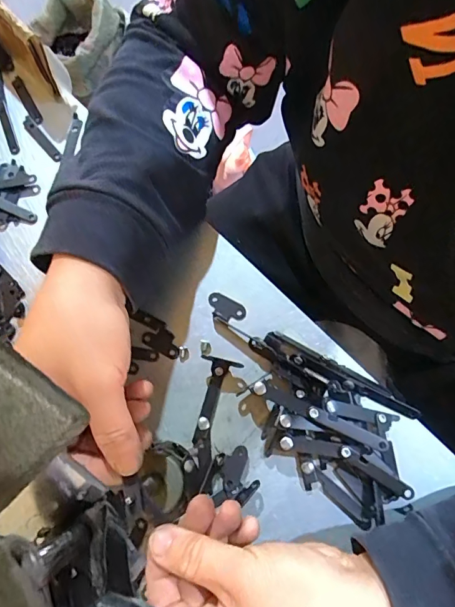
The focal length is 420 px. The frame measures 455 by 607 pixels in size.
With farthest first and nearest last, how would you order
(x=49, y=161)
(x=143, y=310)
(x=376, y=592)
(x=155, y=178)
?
(x=49, y=161)
(x=143, y=310)
(x=155, y=178)
(x=376, y=592)

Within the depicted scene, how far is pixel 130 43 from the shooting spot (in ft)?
0.969

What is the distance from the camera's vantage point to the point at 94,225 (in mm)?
236

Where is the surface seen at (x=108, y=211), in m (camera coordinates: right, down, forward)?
(-0.068, -0.052, 0.241)

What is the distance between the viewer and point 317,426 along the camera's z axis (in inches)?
10.50

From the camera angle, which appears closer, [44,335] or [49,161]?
[44,335]

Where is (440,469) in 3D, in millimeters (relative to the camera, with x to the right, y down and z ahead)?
(140, 109, 277)

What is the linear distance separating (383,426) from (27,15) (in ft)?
7.369

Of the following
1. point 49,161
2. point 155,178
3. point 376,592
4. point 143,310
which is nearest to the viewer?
point 376,592

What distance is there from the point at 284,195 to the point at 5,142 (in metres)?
0.299

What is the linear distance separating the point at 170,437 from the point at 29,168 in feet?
0.805

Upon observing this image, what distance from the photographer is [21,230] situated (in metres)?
0.340

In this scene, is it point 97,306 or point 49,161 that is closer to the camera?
point 97,306

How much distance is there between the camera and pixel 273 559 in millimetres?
200

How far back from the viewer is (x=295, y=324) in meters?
0.305

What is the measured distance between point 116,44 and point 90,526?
129.3 cm

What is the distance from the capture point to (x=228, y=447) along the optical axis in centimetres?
28.5

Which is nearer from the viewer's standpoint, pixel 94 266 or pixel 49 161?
pixel 94 266

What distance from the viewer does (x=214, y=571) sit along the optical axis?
0.200 meters

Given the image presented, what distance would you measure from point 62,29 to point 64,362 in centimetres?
132.6

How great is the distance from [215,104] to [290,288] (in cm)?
27.8

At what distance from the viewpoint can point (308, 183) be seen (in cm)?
35.5

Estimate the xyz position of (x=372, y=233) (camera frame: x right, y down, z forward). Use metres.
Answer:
(0.107, -0.051, 0.313)
